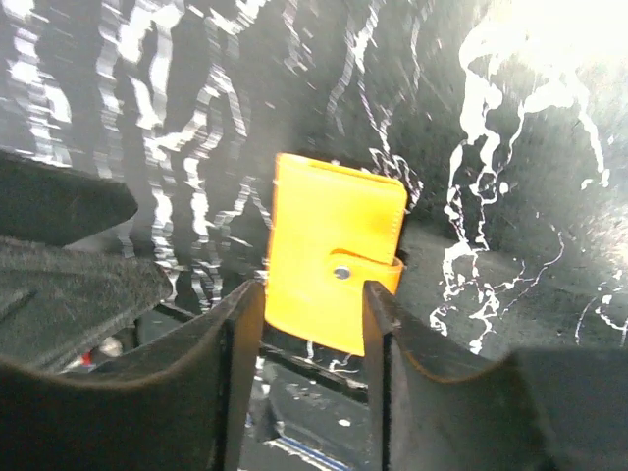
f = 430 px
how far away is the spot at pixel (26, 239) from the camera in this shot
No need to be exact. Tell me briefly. Roughly 17cm.
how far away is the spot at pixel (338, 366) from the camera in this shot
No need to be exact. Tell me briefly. Roughly 28cm.
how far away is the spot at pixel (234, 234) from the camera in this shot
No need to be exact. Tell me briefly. Roughly 29cm.
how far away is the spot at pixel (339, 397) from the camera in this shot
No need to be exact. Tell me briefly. Roughly 29cm.
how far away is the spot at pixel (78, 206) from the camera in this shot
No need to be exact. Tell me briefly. Roughly 17cm.
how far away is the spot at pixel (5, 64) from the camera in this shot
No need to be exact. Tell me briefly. Roughly 34cm.
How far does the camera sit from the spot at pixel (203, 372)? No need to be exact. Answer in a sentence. The spot at pixel (203, 372) sits about 9cm away.
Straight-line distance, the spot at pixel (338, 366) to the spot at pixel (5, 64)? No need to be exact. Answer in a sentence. My estimate is 34cm.
